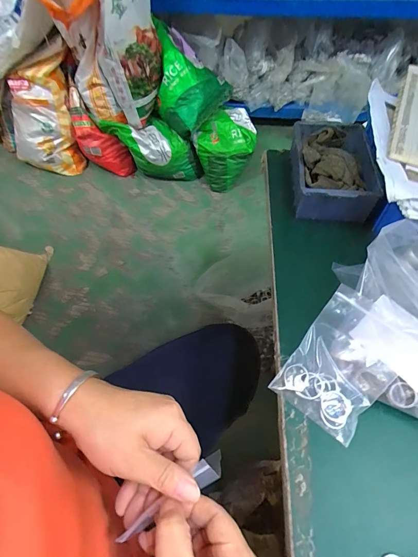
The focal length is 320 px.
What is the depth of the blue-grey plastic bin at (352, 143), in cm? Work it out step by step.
Opposite edges: (337, 124), (337, 221)
True size ≈ 12.8 cm
Size in pixels = 221 − 124 = 97 px
Depth = focal length × true size ÷ size in pixels = 320 × 12.8 ÷ 97 = 42.2 cm
